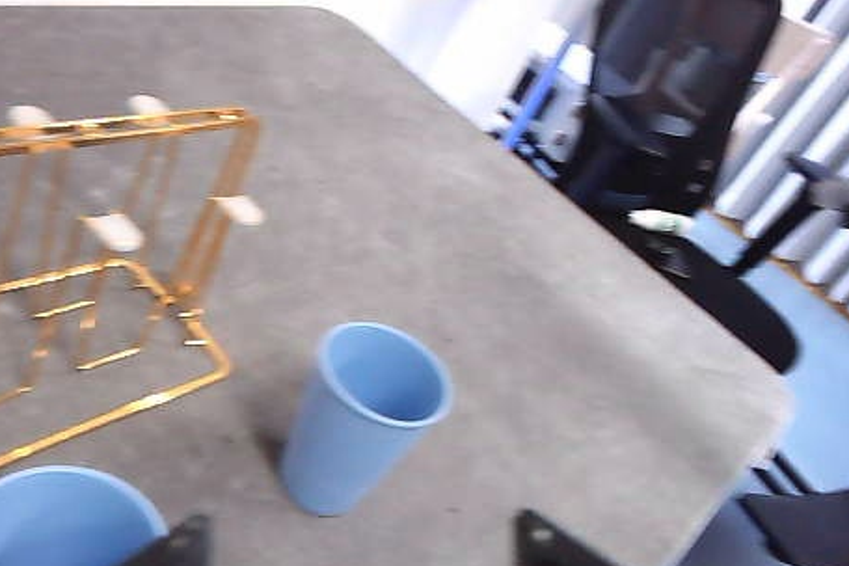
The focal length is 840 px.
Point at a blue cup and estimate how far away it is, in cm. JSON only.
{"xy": [378, 388], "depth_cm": 52.9}
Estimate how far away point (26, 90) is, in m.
0.726
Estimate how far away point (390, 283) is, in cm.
74.8
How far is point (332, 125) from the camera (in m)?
0.909
